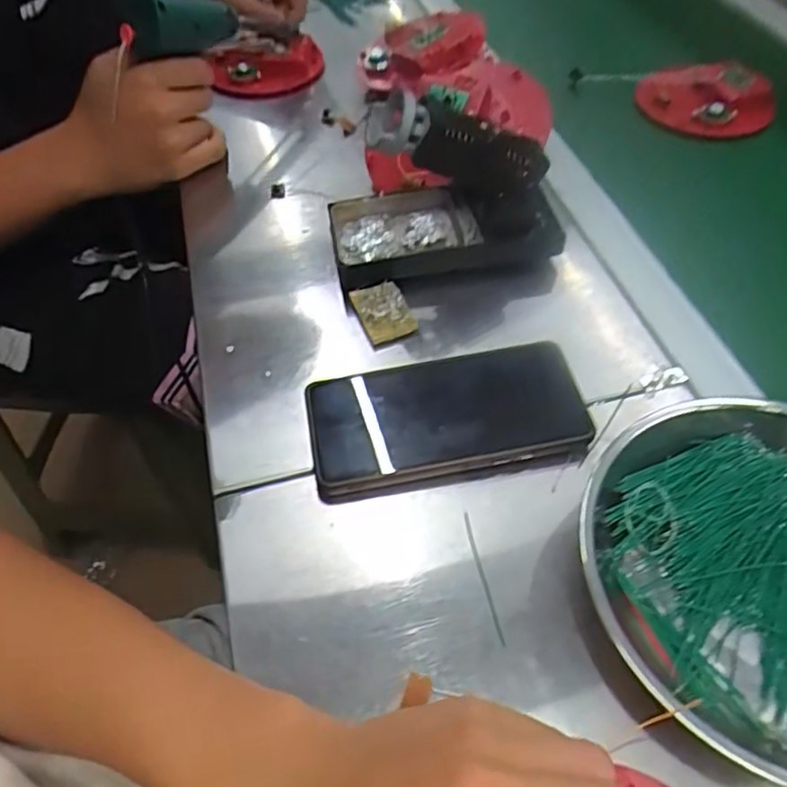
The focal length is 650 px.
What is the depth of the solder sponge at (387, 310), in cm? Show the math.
Edge pixels: (371, 286), (397, 340)
Real span ≈ 4.2 cm
Span in the image = √((397 − 371)² + (340 − 286)²) = 60 px
Depth = focal length × real span ÷ span in the image = 650 × 4.2 ÷ 60 = 45.5 cm
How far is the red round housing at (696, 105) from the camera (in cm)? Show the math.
Edge pixels: (637, 109), (775, 93)
Real span ≈ 13.0 cm
Span in the image = √((775 − 637)² + (109 − 93)²) = 139 px
Depth = focal length × real span ÷ span in the image = 650 × 13.0 ÷ 139 = 60.8 cm
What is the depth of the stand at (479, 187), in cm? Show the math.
Edge pixels: (329, 229), (561, 229)
Real span ≈ 16.2 cm
Span in the image = 561 − 329 = 232 px
Depth = focal length × real span ÷ span in the image = 650 × 16.2 ÷ 232 = 45.4 cm
